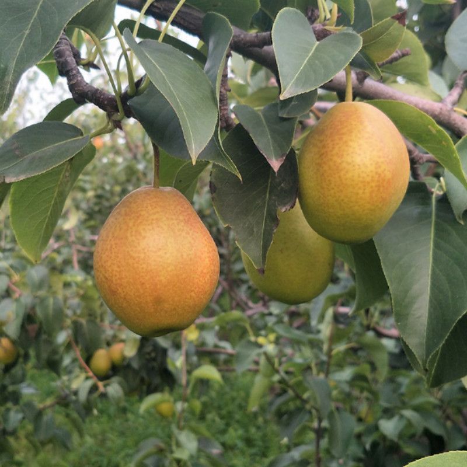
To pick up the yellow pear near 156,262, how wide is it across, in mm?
71mm

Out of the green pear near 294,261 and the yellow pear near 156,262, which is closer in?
The yellow pear

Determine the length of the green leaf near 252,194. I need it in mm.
81mm

